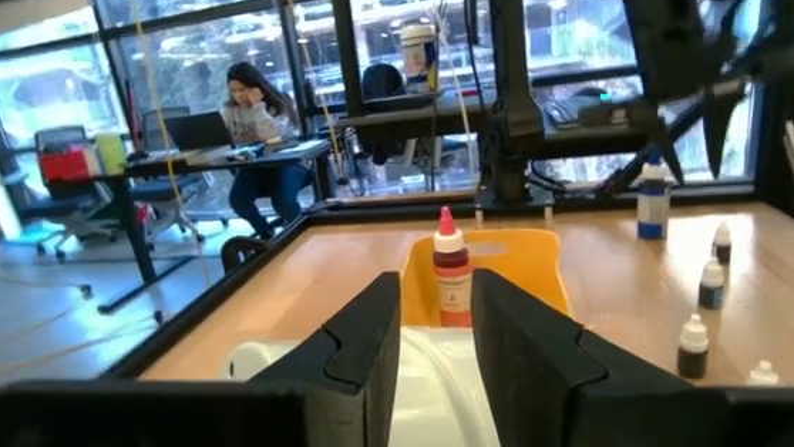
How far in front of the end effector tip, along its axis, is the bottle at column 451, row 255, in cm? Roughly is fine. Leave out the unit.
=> 31
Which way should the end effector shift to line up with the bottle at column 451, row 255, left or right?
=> right
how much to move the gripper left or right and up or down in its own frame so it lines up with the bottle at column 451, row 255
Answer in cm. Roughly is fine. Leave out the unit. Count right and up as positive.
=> (5, -13)
